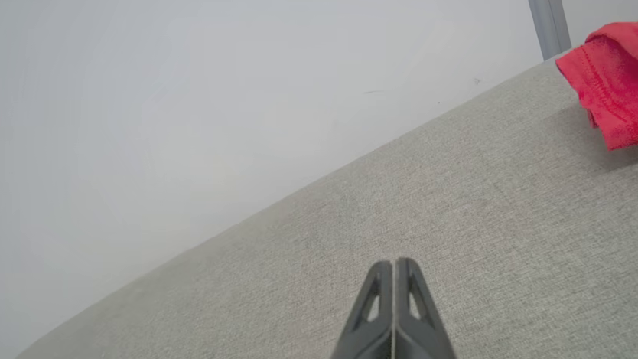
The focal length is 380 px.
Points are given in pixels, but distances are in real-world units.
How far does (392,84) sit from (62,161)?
1.720ft

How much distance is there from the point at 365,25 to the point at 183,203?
40.4 cm

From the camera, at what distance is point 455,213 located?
0.24 metres

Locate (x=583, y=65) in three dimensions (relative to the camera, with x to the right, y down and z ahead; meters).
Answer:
(0.159, -0.071, 0.216)

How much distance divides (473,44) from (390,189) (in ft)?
1.15

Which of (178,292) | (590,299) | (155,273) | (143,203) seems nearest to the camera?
(590,299)

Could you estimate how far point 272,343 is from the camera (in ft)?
0.79

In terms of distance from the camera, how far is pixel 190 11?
56.6 centimetres

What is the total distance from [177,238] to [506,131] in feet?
1.94

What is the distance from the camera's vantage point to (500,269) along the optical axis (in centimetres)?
18.6

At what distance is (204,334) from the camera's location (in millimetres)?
297

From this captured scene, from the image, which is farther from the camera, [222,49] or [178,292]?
[222,49]

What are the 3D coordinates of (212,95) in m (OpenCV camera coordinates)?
(-0.151, -0.119, 0.607)

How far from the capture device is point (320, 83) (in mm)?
590

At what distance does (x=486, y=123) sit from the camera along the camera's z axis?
1.071ft

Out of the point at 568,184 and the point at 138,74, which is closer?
the point at 568,184

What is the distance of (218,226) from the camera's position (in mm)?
694

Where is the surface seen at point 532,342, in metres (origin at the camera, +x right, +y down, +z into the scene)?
(0.094, 0.072, 0.147)

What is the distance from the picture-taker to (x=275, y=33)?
0.57m

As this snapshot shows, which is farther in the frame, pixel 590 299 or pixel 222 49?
pixel 222 49

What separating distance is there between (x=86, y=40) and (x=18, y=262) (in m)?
0.44

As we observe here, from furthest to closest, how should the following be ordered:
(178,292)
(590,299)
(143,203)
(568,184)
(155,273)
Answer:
(143,203) → (155,273) → (178,292) → (568,184) → (590,299)

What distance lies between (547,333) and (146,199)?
0.66 metres
